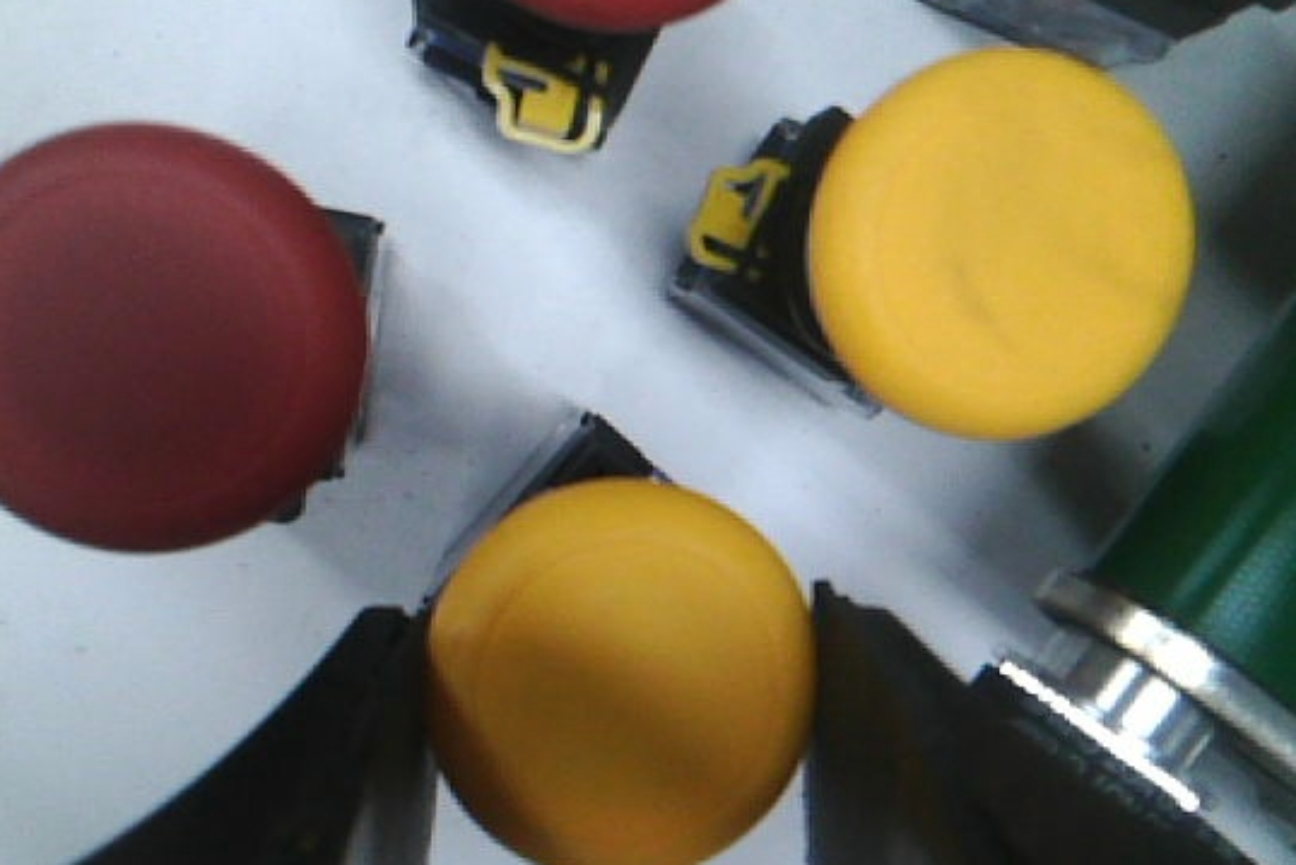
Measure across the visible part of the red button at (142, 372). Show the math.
True span ≈ 3.7 cm
Edges: (142, 126), (142, 548)
Apparent span = 548 - 126 = 422 px
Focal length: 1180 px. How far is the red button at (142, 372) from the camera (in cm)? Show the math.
Depth = focal length · true span / apparent span = 1180 · 3.7 / 422 = 10.3 cm
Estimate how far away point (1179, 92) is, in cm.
19.4
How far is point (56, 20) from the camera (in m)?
0.171
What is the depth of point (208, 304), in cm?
10.4
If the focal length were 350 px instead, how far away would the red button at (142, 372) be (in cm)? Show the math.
Depth = focal length · true span / apparent span = 350 · 3.7 / 422 = 3.1 cm
